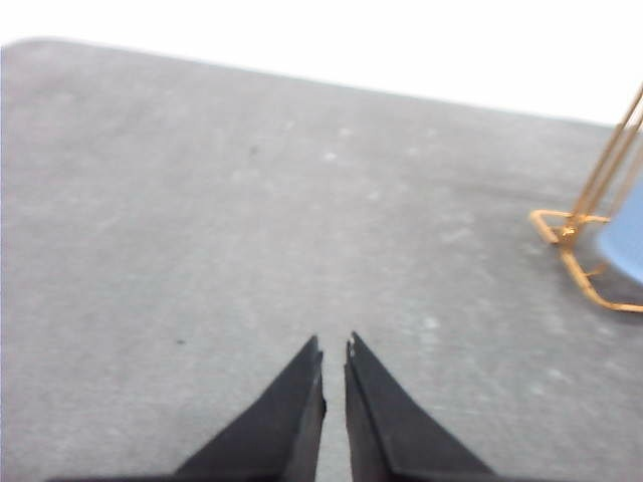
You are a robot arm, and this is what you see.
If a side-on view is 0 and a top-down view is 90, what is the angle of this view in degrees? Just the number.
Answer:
35
